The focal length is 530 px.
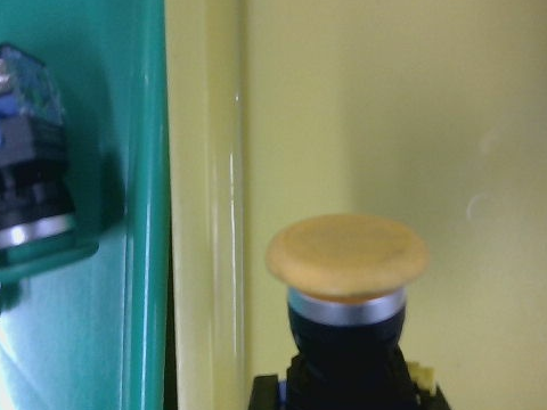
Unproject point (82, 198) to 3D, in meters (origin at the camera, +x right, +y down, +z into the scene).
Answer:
(-0.079, -0.003, 0.225)

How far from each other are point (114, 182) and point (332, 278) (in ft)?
0.415

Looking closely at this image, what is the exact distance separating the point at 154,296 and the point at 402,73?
137 mm

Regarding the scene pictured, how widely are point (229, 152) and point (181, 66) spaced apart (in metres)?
0.039

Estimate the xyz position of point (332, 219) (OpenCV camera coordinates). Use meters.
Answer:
(0.019, 0.005, 0.168)

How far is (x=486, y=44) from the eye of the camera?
0.727 feet

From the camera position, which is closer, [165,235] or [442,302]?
[165,235]

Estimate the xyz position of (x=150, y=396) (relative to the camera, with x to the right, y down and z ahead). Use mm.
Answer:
(-49, 77, 214)

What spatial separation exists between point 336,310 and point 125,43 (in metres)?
0.146

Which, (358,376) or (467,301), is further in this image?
(467,301)

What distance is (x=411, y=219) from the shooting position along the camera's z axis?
231 millimetres

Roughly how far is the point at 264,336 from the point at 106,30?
14.4 cm

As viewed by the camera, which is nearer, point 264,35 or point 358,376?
point 358,376

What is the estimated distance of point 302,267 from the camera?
135 millimetres

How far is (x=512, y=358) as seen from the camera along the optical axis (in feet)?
0.796

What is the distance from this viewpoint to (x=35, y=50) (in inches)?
8.55

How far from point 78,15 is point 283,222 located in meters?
0.117

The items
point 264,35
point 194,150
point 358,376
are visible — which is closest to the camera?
point 358,376

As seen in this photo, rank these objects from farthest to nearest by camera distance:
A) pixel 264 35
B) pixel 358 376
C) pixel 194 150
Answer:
pixel 264 35 → pixel 194 150 → pixel 358 376

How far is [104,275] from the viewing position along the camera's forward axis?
0.230m

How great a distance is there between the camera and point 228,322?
222 millimetres

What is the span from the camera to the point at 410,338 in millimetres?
239

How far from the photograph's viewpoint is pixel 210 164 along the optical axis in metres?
0.199
